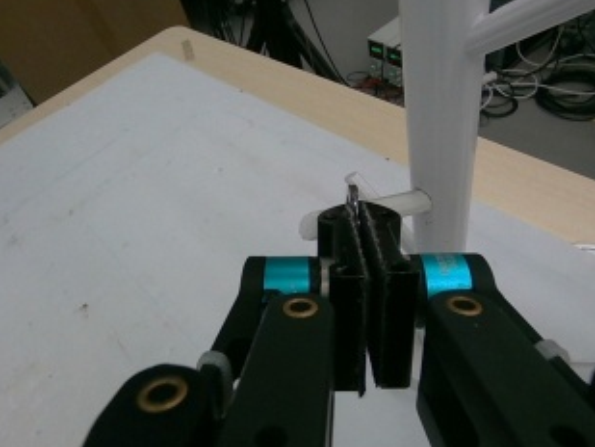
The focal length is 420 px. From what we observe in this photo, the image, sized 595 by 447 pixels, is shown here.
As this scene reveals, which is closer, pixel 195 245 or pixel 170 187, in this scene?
pixel 195 245

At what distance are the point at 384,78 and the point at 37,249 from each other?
1.32 meters

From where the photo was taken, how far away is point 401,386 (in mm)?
85

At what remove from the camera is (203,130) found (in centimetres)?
42.4

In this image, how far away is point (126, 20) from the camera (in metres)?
1.71

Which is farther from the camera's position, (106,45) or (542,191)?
(106,45)

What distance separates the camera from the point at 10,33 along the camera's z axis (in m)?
1.53

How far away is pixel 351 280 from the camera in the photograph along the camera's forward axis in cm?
8.2

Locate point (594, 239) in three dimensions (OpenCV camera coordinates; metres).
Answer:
(0.197, 0.011, 0.270)

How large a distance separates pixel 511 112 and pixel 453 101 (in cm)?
132.8

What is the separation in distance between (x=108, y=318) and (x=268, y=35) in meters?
1.26

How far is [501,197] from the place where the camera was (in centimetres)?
30.9

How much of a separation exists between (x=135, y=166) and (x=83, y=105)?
0.17m

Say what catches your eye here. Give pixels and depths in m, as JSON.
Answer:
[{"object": "stand", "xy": [438, 101], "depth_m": 0.103}]

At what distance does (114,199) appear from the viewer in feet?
1.27

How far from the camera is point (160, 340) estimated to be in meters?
0.28

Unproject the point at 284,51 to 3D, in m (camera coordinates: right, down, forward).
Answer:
(-0.045, -0.580, 1.409)

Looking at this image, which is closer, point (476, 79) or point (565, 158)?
point (476, 79)
